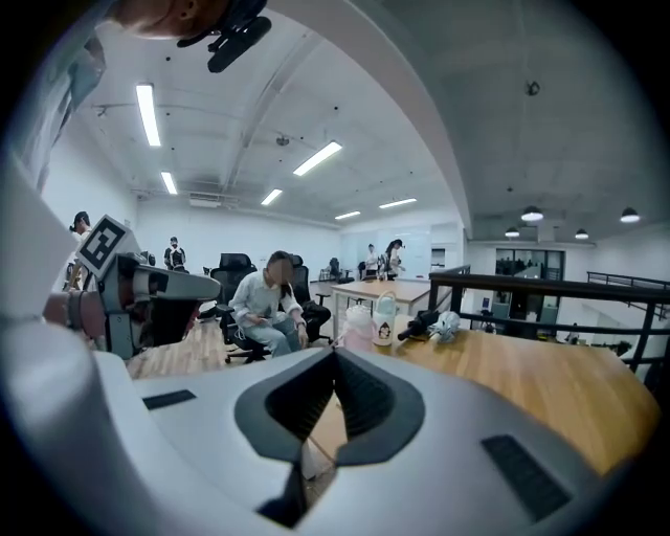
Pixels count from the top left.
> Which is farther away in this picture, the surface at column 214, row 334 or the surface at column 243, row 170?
the surface at column 243, row 170
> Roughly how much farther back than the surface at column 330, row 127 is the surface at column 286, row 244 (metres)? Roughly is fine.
2.9 metres
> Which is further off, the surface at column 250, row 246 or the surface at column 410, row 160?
the surface at column 250, row 246
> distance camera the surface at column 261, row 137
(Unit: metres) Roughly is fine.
2.4 metres
